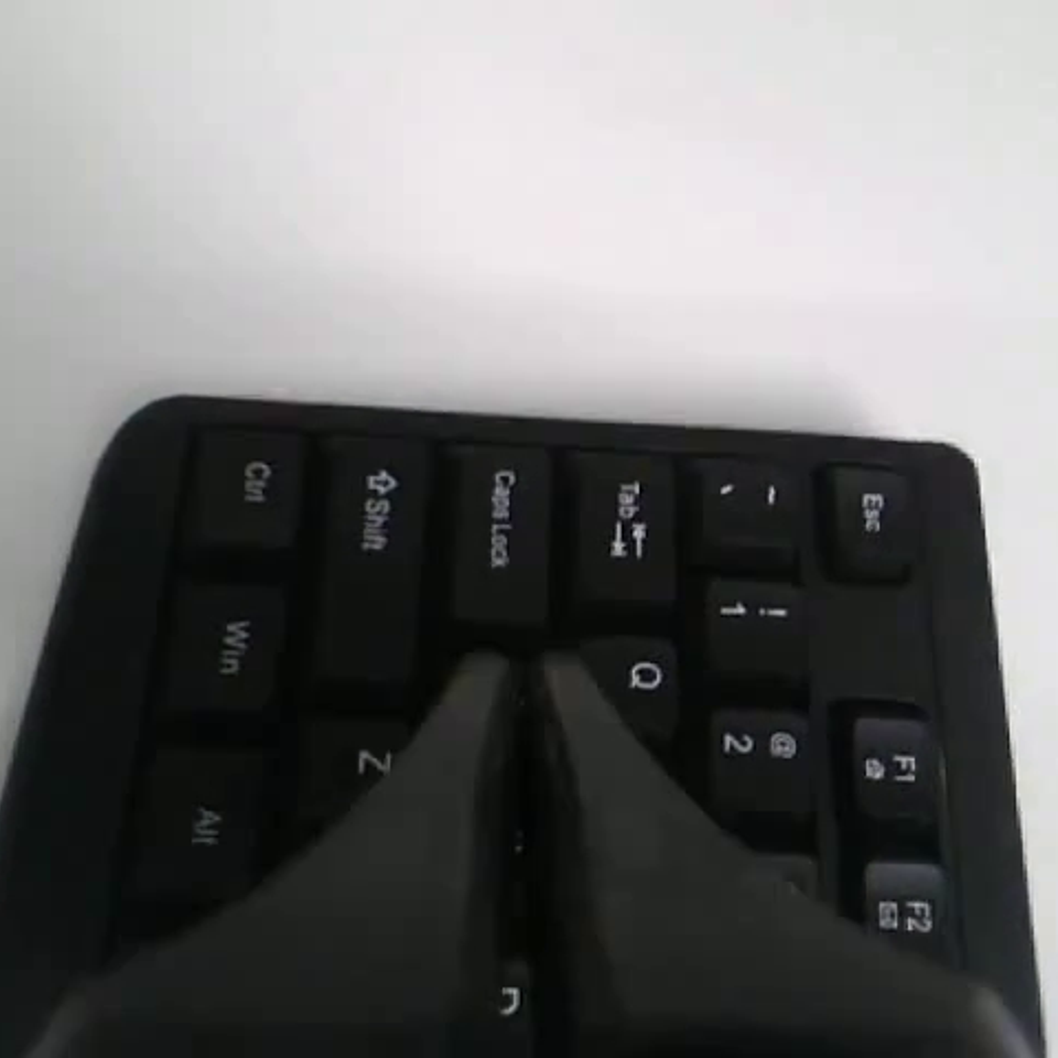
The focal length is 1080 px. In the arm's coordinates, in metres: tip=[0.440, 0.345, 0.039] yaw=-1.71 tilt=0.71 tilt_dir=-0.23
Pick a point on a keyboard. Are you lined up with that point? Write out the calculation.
Keyboard: at (770, 596)
Spot straight below the gripper: (485, 815)
Error right in the picture ≈ 0.040 m
Error up in the picture ≈ 0.030 m
Picture right, in the arm's axes = (cos(yaw), sin(yaw)) = (cos(-1.71), sin(-1.71)) = (-0.139, -0.990)
Picture up, in the arm's axes = (-sin(yaw), cos(yaw)) = (0.990, -0.139)
Move = error right × picture right + error up × picture up = 0.040 × (-0.139, -0.990) + 0.030 × (0.990, -0.139) = (0.024, -0.044) m
New position = tip + move = (0.440, 0.345) + (0.024, -0.044) = (0.464, 0.301) m
Distance to move = √(0.024² + (-0.044)²) = 0.050 m
Lined up (within 0.02 m)? 0.050 ≥ 0.02, so no
